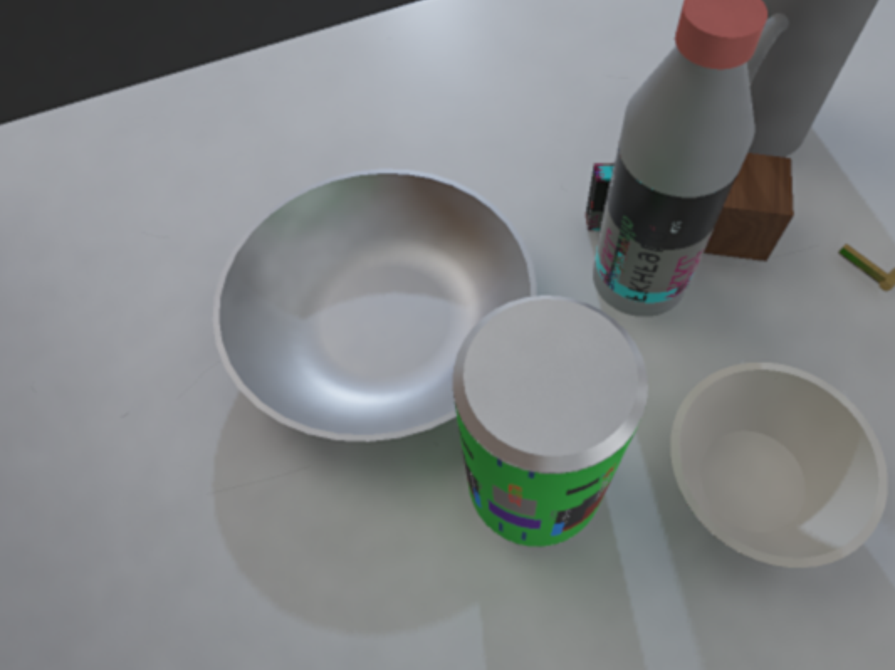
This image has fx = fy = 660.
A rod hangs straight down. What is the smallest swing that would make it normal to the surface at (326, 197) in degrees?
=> 54
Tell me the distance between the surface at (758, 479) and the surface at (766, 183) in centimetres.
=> 16.1
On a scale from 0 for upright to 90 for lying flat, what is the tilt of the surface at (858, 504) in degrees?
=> 25
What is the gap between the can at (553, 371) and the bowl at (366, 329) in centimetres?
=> 0.7
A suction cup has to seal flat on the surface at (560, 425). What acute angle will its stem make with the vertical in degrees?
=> 0
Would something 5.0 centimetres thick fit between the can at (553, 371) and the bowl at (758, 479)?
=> nope
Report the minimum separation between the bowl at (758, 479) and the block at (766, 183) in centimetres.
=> 8.8
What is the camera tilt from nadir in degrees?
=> 30
